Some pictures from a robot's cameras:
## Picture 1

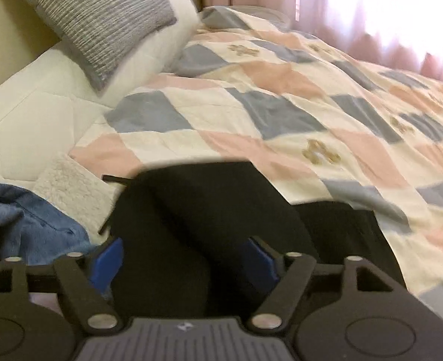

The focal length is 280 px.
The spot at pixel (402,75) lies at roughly 80.0cm from the camera.
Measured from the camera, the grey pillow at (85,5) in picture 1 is 42.7cm away.
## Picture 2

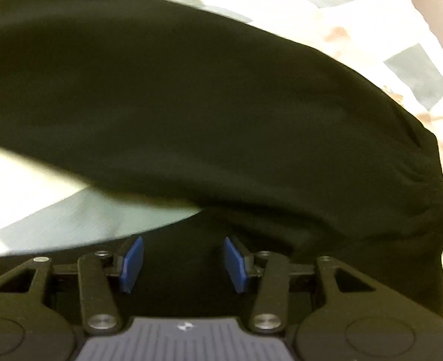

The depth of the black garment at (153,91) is 22.1cm.
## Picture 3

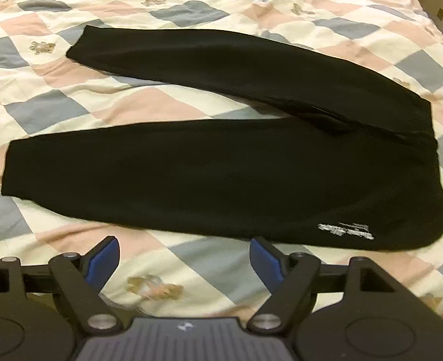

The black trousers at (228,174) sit 43.6cm from the camera.
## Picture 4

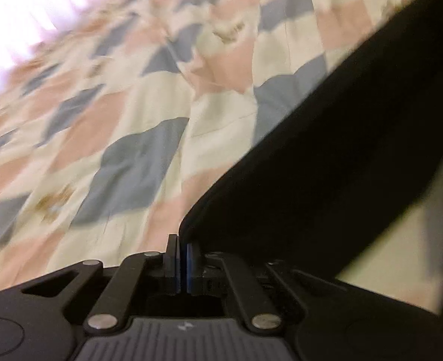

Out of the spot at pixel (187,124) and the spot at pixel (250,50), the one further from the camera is the spot at pixel (250,50).
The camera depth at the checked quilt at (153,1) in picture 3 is 67.5cm.
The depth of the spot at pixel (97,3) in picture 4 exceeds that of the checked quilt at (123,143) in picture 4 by 86.8cm.
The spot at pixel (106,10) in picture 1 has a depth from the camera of 45.8cm.
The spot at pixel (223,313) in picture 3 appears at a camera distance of 34.9cm.
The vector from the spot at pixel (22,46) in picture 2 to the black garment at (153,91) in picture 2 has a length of 13.6cm.
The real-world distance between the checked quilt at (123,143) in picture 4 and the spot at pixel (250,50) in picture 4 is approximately 25.5cm.
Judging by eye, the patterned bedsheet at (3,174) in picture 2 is 17.2cm from the camera.
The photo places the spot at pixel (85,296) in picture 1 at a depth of 6.7cm.
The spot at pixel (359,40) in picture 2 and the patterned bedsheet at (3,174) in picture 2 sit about 50.6cm from each other.
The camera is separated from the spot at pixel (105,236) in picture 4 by 32.1cm.
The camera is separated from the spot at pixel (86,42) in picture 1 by 44.8cm.
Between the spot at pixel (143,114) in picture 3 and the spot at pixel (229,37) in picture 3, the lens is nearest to the spot at pixel (143,114) in picture 3.
